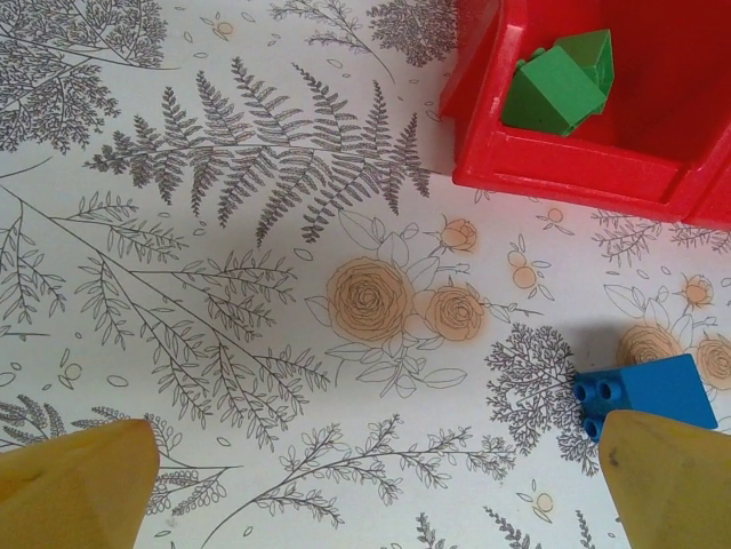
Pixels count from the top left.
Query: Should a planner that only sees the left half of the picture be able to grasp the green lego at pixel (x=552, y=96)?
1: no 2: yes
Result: 1
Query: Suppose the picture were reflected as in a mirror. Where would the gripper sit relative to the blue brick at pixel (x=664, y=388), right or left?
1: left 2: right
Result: 2
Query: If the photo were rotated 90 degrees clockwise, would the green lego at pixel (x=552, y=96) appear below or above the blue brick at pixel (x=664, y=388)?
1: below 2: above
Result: 2
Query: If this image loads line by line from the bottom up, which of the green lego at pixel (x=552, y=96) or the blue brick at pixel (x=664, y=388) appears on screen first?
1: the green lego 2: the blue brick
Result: 2
